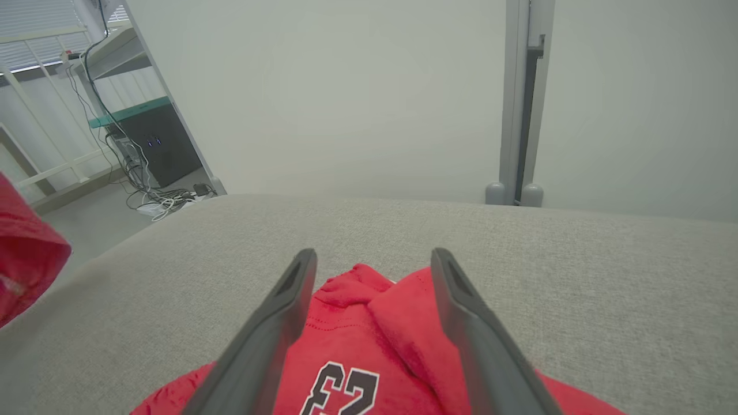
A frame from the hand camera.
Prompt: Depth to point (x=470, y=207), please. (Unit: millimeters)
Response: 326

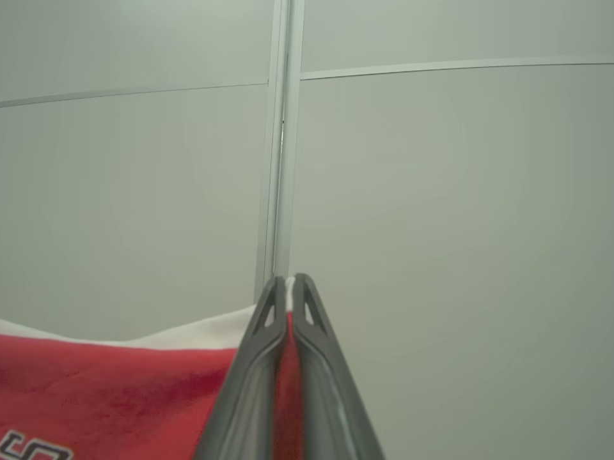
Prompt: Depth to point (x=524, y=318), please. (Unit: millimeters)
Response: 588

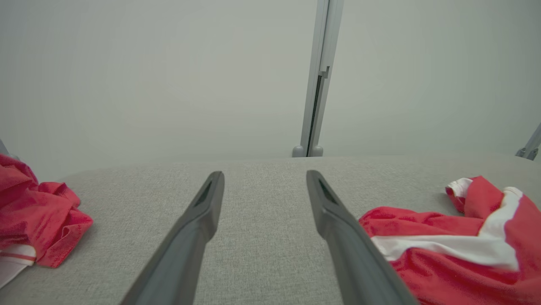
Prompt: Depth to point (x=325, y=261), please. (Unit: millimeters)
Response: 202

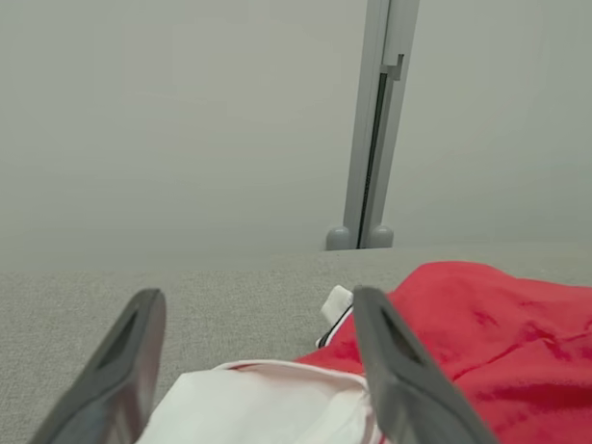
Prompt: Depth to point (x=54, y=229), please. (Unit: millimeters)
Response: 698

